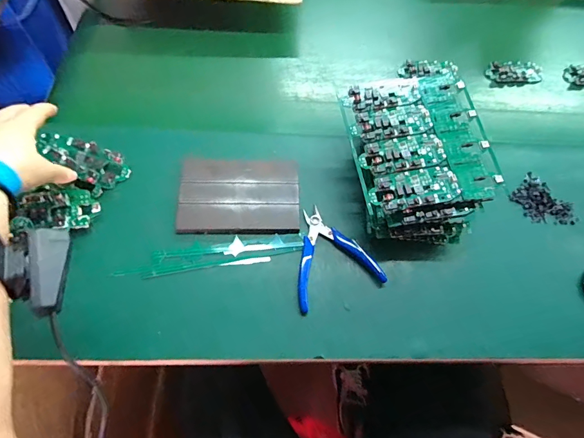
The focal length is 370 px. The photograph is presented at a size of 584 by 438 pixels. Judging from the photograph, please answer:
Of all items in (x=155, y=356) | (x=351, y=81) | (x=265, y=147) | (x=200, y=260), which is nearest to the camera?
(x=155, y=356)

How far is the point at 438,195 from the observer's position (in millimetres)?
402

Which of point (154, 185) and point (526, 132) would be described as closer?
point (154, 185)

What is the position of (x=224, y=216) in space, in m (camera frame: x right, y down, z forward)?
(-0.083, -0.003, 0.464)

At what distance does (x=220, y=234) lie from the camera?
459mm

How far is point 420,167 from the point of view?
42.0cm

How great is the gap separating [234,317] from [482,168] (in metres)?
0.327

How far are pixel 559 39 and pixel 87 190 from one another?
0.978 m

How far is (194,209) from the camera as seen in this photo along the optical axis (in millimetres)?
467

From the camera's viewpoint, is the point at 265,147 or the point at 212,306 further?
the point at 265,147

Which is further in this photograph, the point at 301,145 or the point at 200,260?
the point at 301,145

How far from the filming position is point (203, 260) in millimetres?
447

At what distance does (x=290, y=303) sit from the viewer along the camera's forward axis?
0.426 metres

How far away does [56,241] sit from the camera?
33.7 cm

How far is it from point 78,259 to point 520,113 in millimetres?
664

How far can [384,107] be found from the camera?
467mm

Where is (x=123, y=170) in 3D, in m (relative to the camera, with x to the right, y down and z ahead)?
(-0.216, -0.063, 0.492)

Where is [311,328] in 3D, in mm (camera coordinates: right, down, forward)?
(22, 122, 417)

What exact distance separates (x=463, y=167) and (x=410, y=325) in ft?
0.644

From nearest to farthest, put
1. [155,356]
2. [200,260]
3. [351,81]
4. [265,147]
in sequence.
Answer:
[155,356] → [200,260] → [265,147] → [351,81]

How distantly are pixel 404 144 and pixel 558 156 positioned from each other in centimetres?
29.0

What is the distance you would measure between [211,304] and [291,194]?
166 millimetres

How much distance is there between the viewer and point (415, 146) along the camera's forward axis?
43.6 cm
